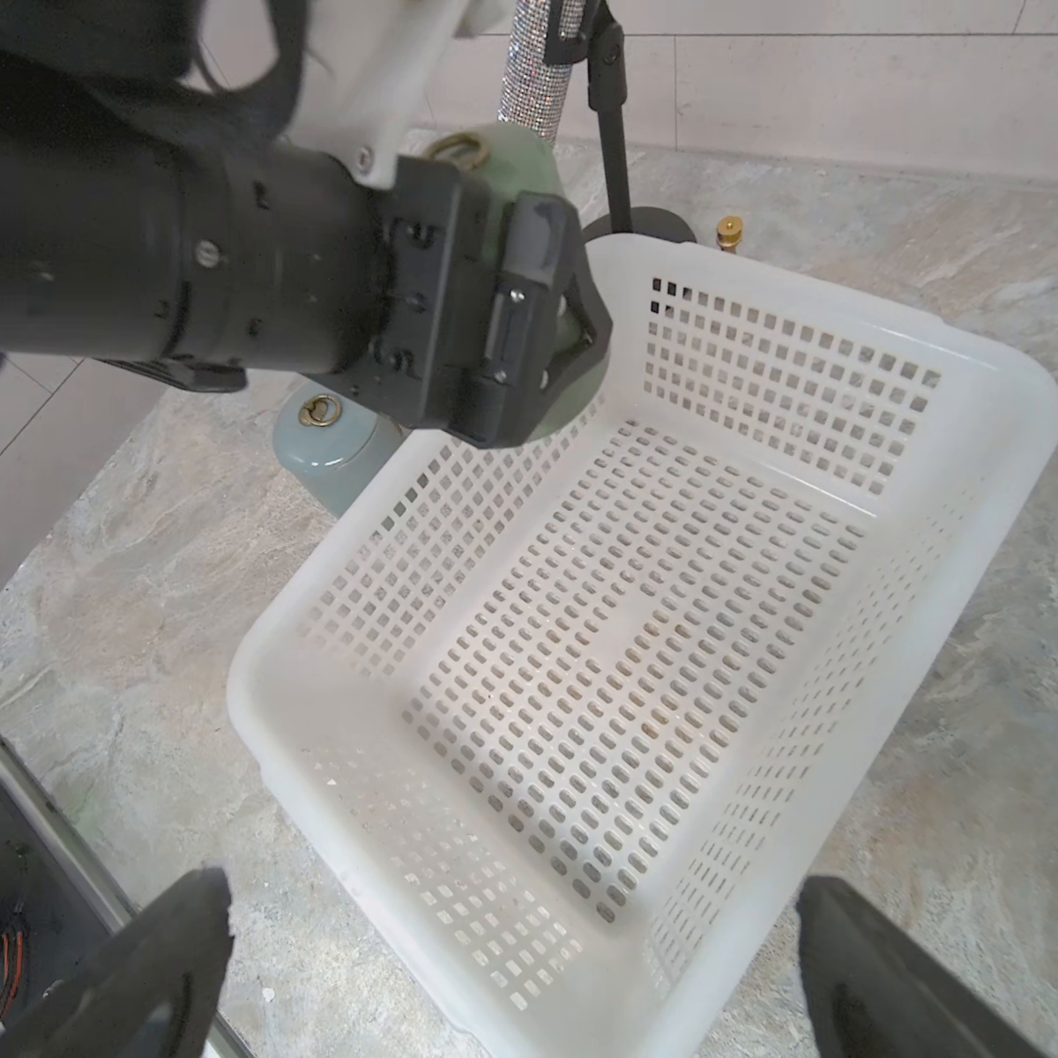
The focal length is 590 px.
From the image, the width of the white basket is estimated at 26.3 cm.
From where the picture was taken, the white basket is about 36.5 cm away.
